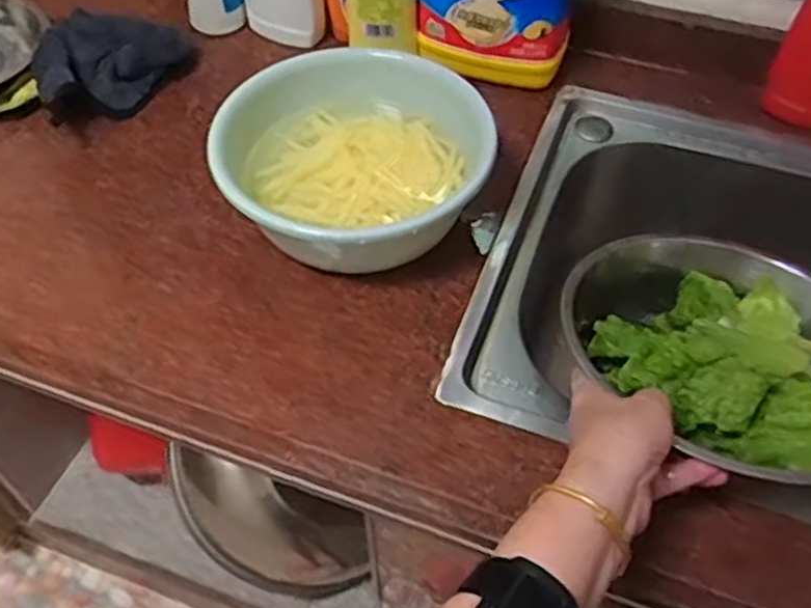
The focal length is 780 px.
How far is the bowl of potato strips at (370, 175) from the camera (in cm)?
64.3
